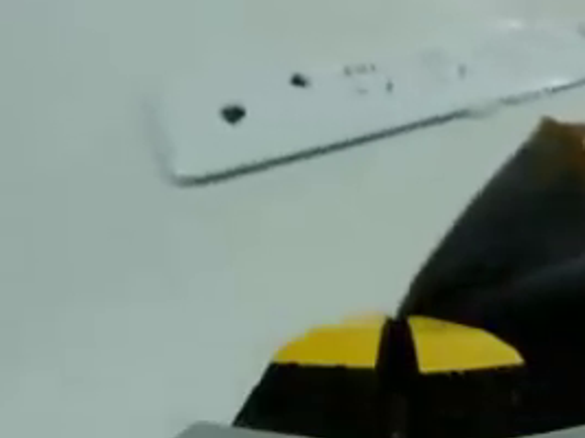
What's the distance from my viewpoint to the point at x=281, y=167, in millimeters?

170

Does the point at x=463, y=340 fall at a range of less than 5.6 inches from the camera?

Yes

